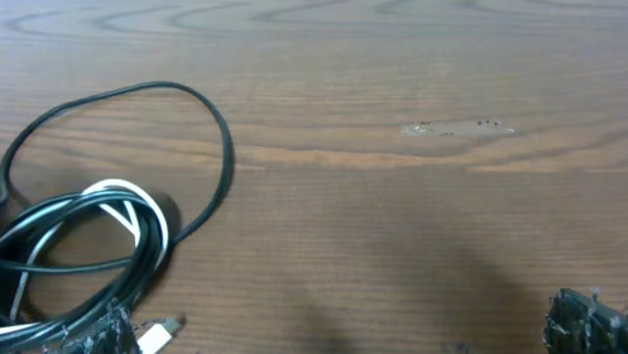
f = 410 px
(1) Which is farther from the spot the photo was taken from, point (178,15) or point (353,300)?
A) point (178,15) B) point (353,300)
Solution: A)
(2) Which is farther from the spot the photo was taken from, the white plug @ (159,335) or point (470,51)?
A) point (470,51) B) the white plug @ (159,335)
Solution: A)
(3) Which is farther from the spot the photo was taken from, point (51,192) or point (389,224)?
A) point (389,224) B) point (51,192)
Solution: B)
(4) Which is farther from the spot the photo was taken from, point (435,202) or point (435,132)?
A) point (435,132) B) point (435,202)
Solution: A)
(5) Compute the norm of the vector from point (389,224) to the white plug @ (159,335).
A) 70 mm B) 140 mm
Solution: B)
